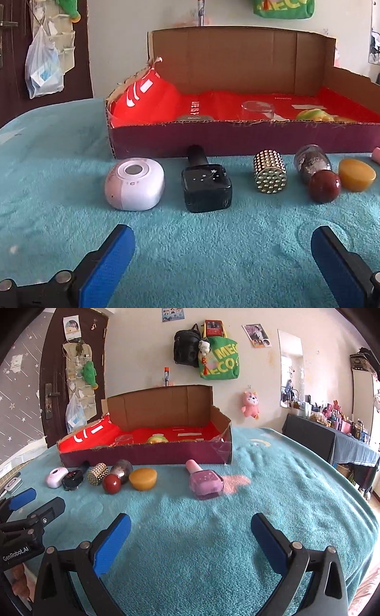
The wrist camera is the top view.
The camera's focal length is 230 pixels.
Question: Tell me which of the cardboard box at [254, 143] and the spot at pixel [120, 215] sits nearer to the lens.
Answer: the spot at pixel [120, 215]

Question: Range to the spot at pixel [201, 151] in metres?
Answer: 0.218 m

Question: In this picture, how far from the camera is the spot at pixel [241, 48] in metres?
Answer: 0.411 m

